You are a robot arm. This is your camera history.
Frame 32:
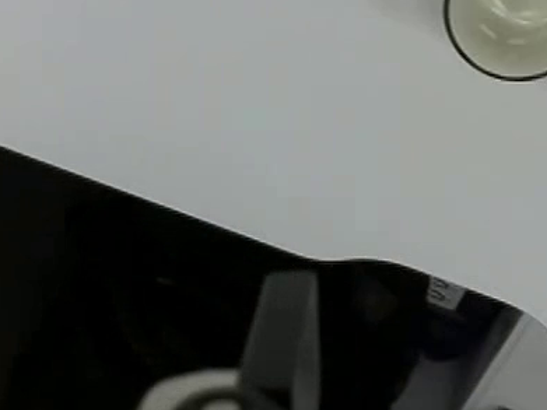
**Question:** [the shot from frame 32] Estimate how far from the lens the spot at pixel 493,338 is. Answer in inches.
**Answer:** 44.3

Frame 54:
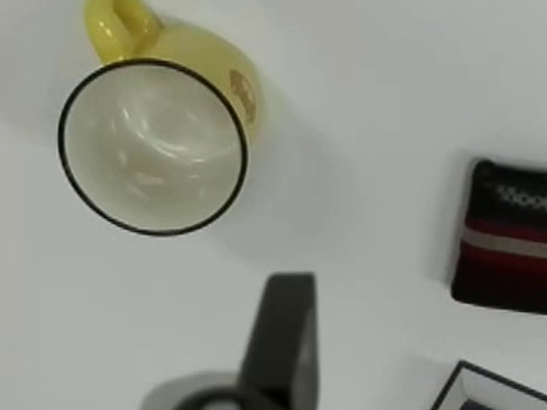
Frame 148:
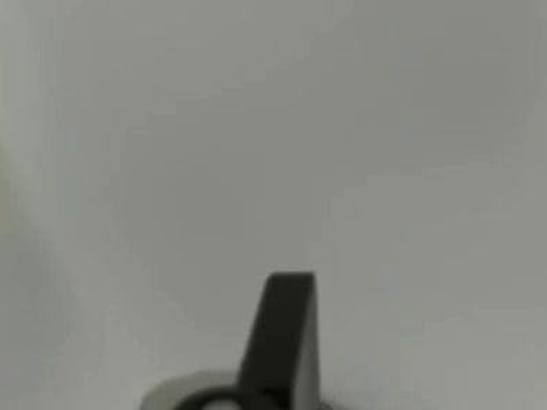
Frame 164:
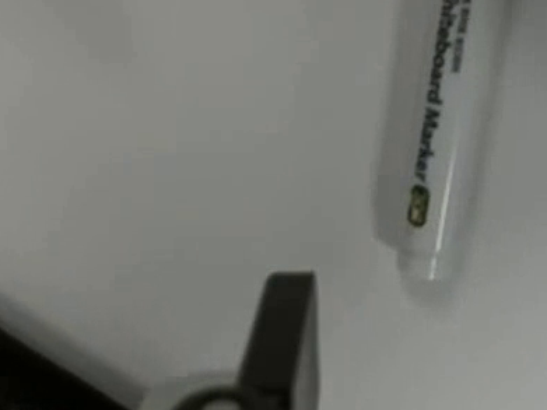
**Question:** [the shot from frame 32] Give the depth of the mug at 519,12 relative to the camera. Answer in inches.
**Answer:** 28.5

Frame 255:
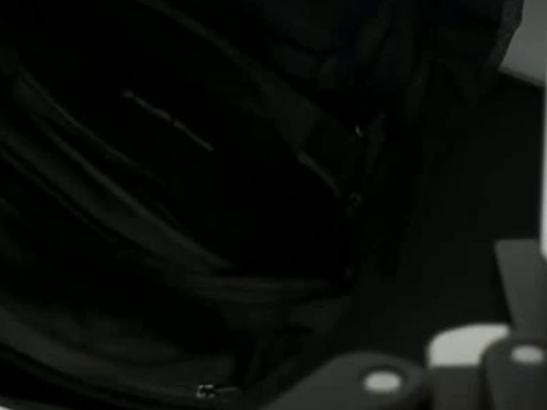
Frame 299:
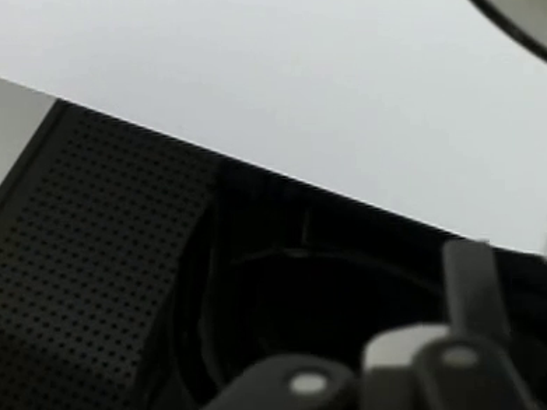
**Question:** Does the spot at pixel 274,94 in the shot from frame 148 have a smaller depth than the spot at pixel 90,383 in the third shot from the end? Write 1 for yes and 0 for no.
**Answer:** 0

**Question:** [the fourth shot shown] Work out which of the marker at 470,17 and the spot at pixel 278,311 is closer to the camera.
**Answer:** spot at pixel 278,311

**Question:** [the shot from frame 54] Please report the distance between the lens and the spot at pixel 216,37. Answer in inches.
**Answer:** 23.0

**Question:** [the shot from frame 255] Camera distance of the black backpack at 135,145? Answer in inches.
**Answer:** 22.1

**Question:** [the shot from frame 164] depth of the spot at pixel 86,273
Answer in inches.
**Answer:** 9.6

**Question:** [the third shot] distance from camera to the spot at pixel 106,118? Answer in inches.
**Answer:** 12.6

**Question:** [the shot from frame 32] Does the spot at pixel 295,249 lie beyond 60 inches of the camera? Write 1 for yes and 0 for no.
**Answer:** 0

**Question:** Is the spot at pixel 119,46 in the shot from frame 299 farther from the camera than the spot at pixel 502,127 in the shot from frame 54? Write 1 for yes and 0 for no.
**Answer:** 0

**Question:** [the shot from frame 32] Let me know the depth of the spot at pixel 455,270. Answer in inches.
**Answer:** 34.3

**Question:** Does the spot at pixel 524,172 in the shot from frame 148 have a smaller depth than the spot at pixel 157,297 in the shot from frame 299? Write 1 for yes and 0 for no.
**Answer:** 1

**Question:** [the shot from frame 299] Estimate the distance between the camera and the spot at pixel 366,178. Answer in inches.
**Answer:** 19.6

